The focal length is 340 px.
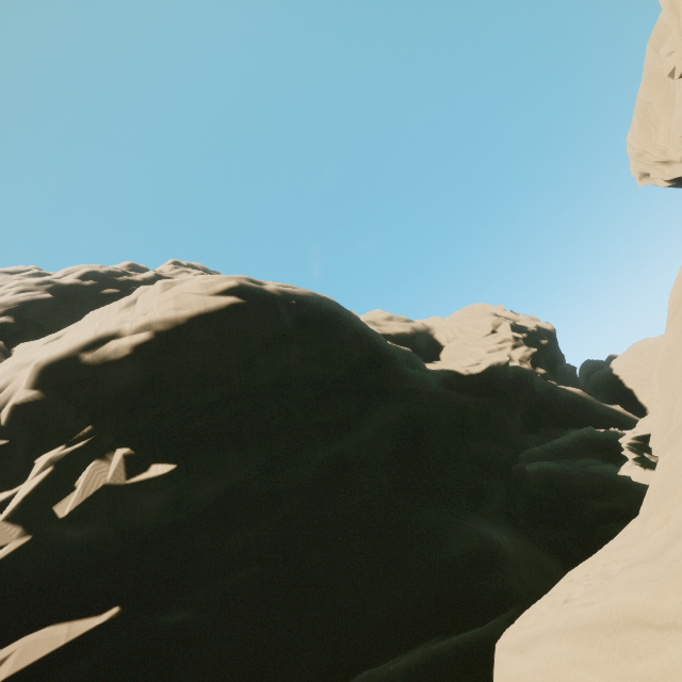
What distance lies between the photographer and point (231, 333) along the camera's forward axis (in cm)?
2630

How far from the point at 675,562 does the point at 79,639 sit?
2032cm

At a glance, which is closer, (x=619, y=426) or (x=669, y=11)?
(x=669, y=11)

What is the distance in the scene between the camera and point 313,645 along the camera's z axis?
16016 mm

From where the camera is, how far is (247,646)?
15.9 metres

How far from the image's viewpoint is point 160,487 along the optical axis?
59.5 ft

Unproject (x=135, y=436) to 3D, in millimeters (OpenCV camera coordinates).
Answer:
(-11824, 5498, 19656)

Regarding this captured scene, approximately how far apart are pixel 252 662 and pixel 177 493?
27.8 ft

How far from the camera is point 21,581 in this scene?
16031mm

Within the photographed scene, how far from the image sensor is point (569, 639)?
4.93m

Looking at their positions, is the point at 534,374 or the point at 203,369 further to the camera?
the point at 534,374

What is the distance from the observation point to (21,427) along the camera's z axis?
794 inches

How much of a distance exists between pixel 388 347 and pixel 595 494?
2016 cm

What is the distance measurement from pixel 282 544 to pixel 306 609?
3.26 metres

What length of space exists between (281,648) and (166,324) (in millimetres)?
19563

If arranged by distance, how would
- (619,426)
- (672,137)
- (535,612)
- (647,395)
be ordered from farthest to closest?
(647,395)
(619,426)
(672,137)
(535,612)

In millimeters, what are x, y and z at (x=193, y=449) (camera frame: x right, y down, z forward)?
(-8325, 6101, 19234)

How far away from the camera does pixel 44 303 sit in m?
39.3

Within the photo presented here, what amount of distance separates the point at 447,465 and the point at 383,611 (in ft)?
46.3

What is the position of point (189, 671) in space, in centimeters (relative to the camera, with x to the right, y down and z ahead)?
(-699, 1522, 1569)

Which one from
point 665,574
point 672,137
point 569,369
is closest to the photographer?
point 665,574

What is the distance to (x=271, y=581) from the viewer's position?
1811 centimetres

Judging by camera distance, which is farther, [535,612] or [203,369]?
[203,369]
